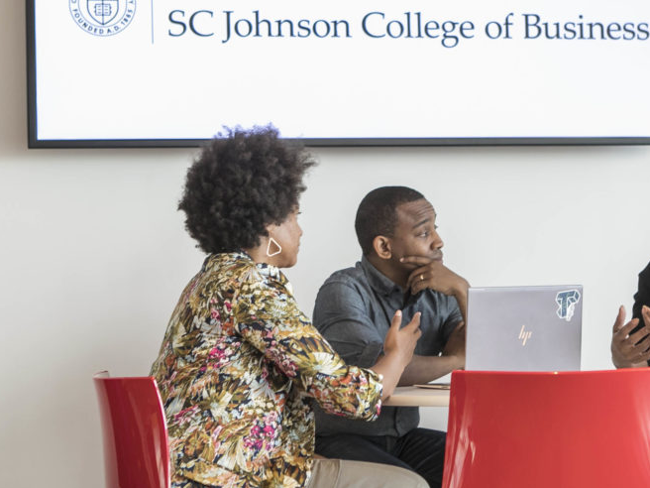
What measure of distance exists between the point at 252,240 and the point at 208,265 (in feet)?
0.35

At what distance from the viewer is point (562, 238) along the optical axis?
141 inches

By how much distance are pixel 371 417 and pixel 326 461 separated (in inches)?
8.1

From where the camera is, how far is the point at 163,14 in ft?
11.3

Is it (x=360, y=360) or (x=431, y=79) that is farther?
(x=431, y=79)

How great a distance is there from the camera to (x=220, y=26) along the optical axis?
346cm

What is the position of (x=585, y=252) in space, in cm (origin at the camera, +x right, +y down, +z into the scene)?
(80, 3, 360)

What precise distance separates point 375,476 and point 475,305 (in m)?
0.47

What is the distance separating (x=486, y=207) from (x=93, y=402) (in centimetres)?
128

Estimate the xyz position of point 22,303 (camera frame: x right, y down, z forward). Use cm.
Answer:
(-86, 17, 348)

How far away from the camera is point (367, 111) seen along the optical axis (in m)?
3.50

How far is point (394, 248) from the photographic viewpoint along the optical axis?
10.0 ft

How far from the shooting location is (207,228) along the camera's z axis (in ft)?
8.49

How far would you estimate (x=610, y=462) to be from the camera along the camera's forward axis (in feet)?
6.74

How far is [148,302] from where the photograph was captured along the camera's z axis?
3502 millimetres

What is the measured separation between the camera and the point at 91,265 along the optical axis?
3493 mm

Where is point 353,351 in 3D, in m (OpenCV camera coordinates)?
(0.07, 0.26, 2.87)

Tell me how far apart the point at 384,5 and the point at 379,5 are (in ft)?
0.05

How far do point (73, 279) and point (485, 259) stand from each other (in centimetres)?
120

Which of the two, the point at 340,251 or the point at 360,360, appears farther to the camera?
the point at 340,251

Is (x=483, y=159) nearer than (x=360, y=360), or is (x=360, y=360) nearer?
(x=360, y=360)
